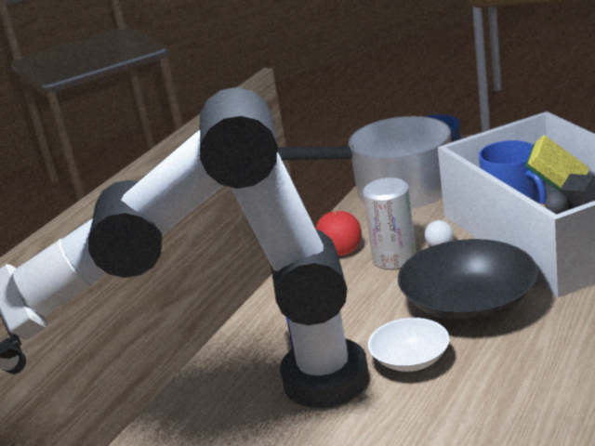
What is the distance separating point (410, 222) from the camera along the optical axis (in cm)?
142.2

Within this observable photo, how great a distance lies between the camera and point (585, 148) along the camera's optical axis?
1.48 metres

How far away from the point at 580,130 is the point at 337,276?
573 millimetres

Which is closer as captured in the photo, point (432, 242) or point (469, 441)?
point (469, 441)

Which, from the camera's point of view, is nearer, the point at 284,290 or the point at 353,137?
the point at 284,290

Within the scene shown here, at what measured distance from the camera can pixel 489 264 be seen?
4.516ft

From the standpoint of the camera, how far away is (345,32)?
4.17 metres

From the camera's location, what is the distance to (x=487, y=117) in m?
3.28

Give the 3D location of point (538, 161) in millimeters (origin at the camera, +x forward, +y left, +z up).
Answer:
(1405, -346, 89)

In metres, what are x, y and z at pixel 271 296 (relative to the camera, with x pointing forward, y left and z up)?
(1.429, 0.039, -0.108)

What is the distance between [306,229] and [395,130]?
65.3 cm

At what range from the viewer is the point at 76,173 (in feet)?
10.31

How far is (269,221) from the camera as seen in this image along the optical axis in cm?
108.4

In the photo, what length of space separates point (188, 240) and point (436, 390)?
728 mm

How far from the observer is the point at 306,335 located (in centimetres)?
116.0

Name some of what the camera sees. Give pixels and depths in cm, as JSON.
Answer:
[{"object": "can", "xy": [390, 222], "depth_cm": 140.3}, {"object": "bowl", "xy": [408, 344], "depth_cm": 126.5}]

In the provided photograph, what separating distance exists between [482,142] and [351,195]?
260 mm

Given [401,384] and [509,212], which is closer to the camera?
[401,384]
